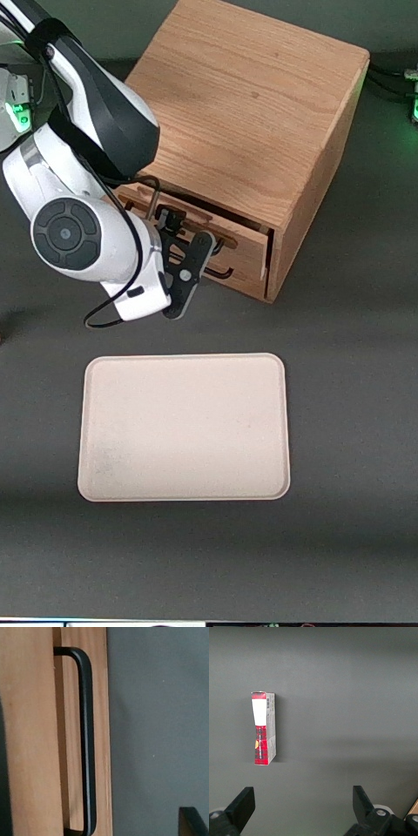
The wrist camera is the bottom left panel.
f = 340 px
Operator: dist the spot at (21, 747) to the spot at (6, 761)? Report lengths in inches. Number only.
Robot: 3.3
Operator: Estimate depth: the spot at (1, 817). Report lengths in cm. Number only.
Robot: 12.6
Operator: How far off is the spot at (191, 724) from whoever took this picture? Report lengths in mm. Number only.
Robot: 371
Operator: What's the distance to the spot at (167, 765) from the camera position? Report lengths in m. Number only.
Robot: 0.394
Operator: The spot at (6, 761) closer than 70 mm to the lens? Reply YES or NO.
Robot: NO
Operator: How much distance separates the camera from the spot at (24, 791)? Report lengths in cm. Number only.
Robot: 21.4
